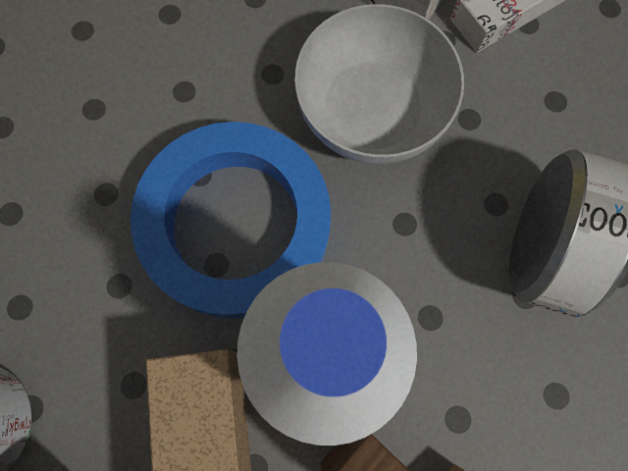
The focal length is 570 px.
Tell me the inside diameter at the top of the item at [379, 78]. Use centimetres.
9
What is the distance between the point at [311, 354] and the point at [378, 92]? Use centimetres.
24
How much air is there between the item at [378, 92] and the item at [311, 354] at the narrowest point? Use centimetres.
8
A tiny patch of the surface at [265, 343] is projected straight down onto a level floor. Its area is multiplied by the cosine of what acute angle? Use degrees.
60
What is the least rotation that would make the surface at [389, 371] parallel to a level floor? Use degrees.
60
